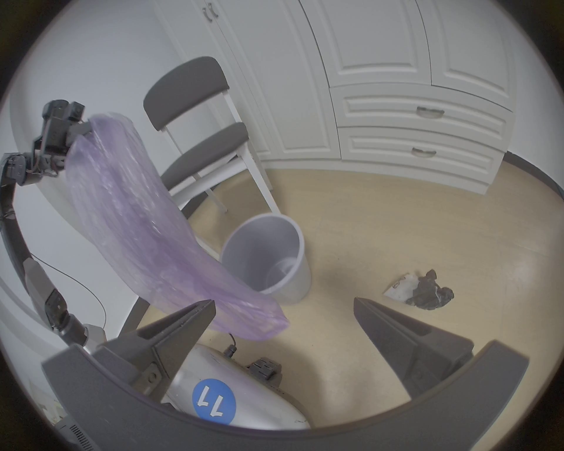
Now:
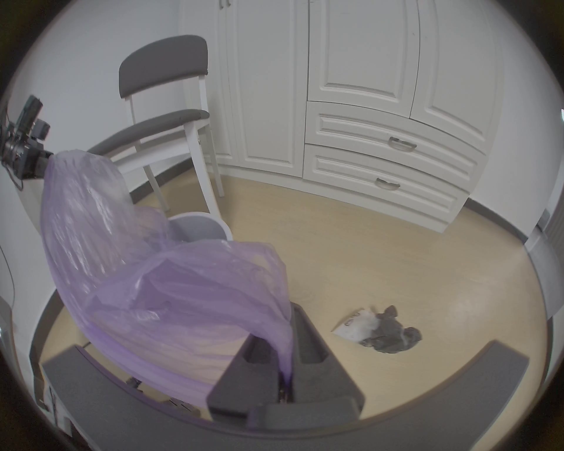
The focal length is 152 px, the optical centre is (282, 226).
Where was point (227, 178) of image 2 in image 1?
[270, 171]
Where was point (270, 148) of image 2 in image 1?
[305, 137]
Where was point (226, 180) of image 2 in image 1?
[270, 173]
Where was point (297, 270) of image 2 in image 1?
[350, 245]
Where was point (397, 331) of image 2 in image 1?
[432, 290]
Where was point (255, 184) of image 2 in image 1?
[298, 172]
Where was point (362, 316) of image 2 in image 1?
[407, 279]
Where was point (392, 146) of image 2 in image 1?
[421, 115]
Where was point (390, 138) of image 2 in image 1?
[417, 108]
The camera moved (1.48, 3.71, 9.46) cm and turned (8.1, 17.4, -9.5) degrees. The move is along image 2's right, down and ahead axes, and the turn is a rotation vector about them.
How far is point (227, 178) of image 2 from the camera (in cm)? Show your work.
Same point in image 1: (270, 171)
Lens distortion: small
Without the rotation = (270, 171) rotated by (-8.1, -17.4, 9.5) degrees = (231, 187)
Disparity in y = 187 - 178 = 9 px, too small to triangulate
Depth ≈ 96.5 cm
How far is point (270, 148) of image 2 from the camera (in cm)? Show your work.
Same point in image 1: (305, 137)
Lens distortion: too large to triangulate
Depth ≈ 71.9 cm
